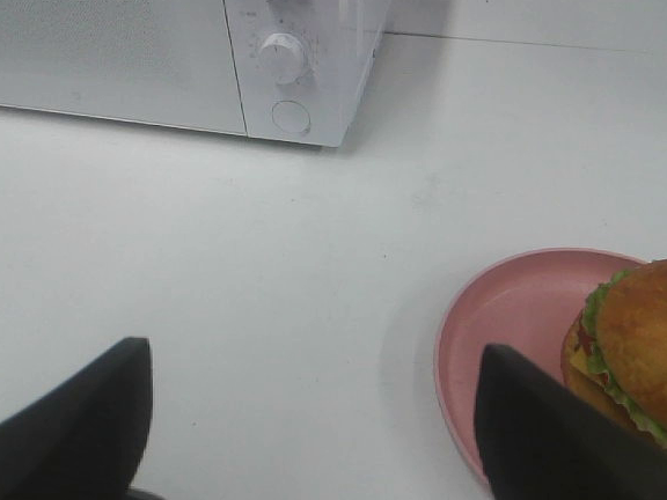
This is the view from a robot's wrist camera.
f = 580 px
**The round pink plate at column 505, row 333 vs the burger at column 642, row 347: is the first one nearer the camera?**
no

**Depth reading at the surface at column 56, row 412? Tell me briefly.**
Estimated at 8.3 cm.

**How far away from the viewer does the surface at column 633, row 151 sit? Answer in a sentence.**
The camera is 52.6 cm from the surface at column 633, row 151.

**Now find how far the burger at column 642, row 347 is from the round pink plate at column 505, row 333. Tell me briefly.**
Roughly 11.7 cm.

**which is deeper the surface at column 93, row 75 or the surface at column 655, row 281
Answer in a sentence.**
The surface at column 93, row 75 is further.

**Compare the depth of the surface at column 528, row 369 and the surface at column 183, row 98. Which is farther? Tell me briefly.**
The surface at column 183, row 98.

**Tell me the distance between the camera and the surface at column 630, row 362. Answer in a sentence.**
It's about 28.8 cm away.

